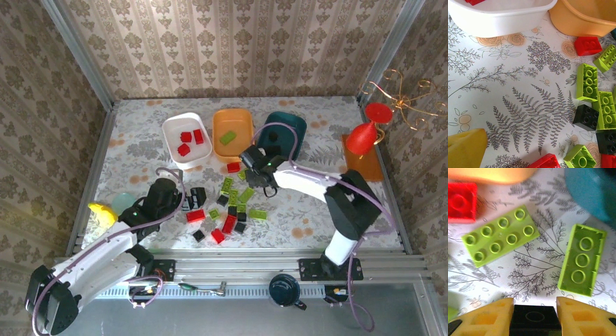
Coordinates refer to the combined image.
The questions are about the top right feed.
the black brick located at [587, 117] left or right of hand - Right.
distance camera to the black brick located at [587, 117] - 208 mm.
